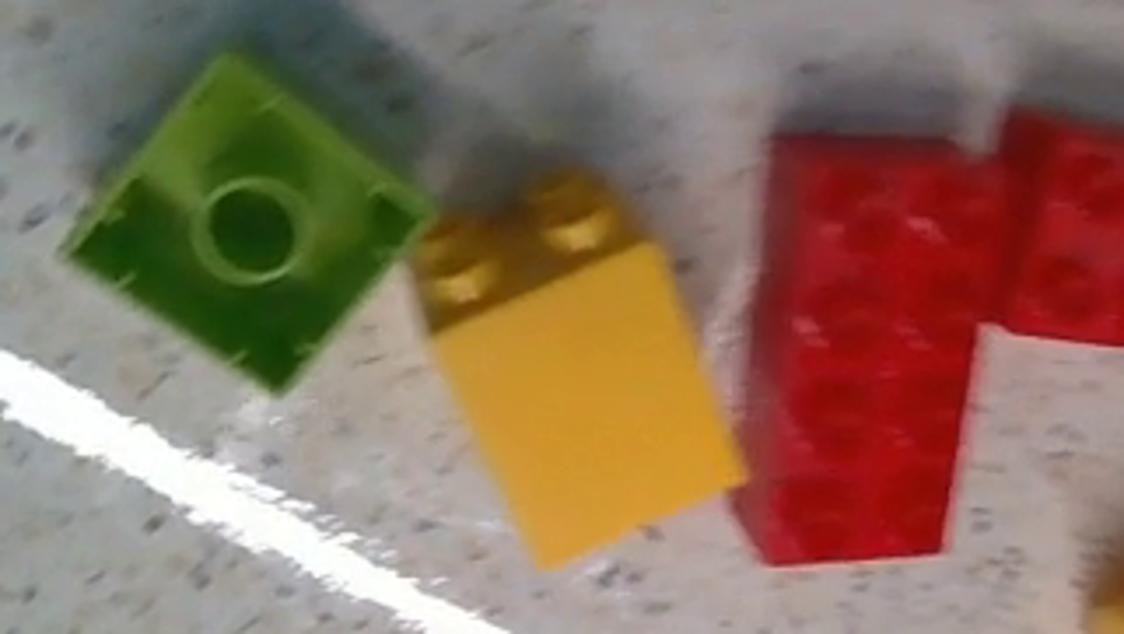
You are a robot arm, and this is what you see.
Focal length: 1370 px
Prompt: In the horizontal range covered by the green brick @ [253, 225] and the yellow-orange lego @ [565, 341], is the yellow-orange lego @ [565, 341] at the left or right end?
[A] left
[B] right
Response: B

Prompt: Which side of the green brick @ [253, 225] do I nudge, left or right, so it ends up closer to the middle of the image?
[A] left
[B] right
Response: A

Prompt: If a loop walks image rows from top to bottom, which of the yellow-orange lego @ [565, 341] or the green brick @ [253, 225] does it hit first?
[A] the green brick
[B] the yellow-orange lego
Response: A

